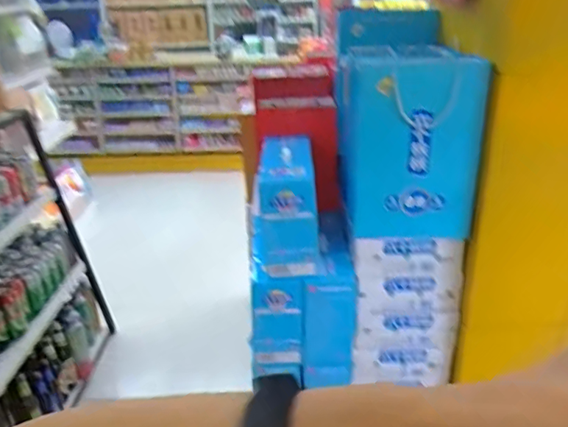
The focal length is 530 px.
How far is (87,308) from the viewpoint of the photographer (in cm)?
213.6

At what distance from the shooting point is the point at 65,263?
1.894m

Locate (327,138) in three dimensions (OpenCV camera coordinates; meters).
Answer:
(0.120, -0.205, 1.458)

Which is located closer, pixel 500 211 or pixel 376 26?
pixel 500 211

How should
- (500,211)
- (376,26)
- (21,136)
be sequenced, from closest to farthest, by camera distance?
(500,211) < (376,26) < (21,136)

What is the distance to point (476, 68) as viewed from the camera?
3.454ft

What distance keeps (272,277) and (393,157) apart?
38.0cm

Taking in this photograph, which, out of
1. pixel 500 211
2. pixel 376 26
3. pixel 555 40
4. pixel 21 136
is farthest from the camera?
pixel 21 136

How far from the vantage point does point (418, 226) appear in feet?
3.951

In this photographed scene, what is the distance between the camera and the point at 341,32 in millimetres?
1381

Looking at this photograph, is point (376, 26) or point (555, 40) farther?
point (376, 26)

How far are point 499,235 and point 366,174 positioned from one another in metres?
0.343

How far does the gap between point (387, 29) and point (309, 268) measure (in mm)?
698

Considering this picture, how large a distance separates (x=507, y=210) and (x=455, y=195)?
133mm

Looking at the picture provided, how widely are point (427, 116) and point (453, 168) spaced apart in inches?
5.56

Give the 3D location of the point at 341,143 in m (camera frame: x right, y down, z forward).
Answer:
(0.145, -0.177, 1.353)

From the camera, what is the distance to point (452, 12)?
1.236 meters

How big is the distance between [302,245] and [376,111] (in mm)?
332

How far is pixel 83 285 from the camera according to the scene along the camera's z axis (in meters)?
2.056

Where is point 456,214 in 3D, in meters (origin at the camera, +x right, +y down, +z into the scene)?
(0.391, 0.002, 1.201)

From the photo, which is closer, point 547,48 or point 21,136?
point 547,48

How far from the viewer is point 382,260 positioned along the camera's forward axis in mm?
1241

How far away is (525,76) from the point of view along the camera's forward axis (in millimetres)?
1076
